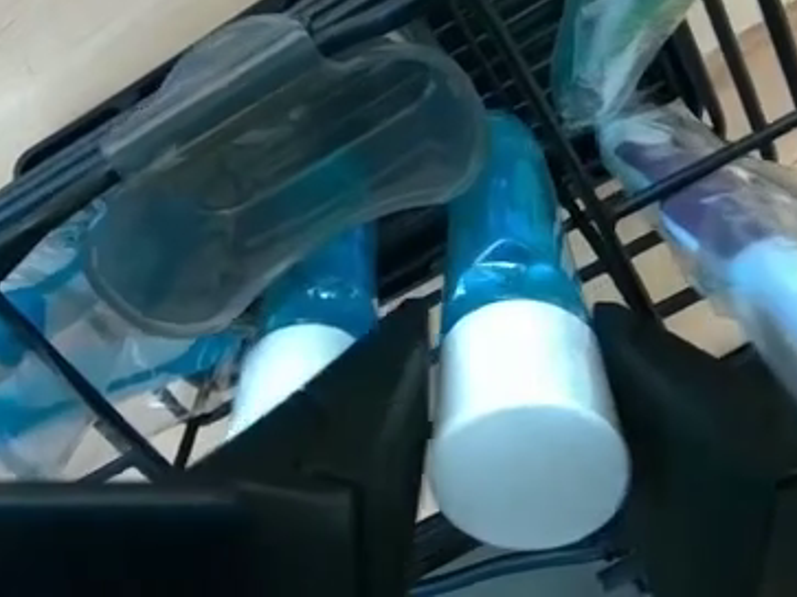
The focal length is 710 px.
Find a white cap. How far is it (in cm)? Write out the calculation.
Pixel: (530, 455)
Edge pixels: (529, 301), (529, 547)
Size in pixels = 547 − 301 = 246 px
Real size ≈ 2.8 cm
Depth = focal length × real size ÷ size in pixels = 710 × 2.8 ÷ 246 = 8.1 cm
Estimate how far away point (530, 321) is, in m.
0.087
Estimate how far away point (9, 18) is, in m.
0.170
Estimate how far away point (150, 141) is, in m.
0.094
